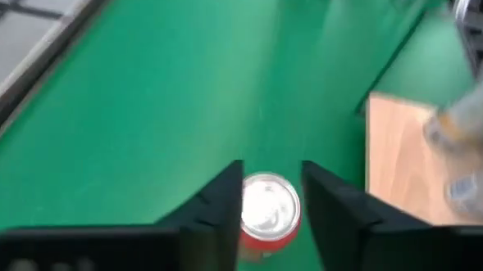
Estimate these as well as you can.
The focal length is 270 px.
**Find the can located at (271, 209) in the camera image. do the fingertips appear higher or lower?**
In the camera image, the fingertips appear higher than the can located at (271, 209).

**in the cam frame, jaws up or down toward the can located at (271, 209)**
Direction: down.

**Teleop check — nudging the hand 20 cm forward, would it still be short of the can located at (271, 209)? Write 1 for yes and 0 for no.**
0

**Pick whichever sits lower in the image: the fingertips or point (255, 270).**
In the image, point (255, 270) appears lower than the fingertips.

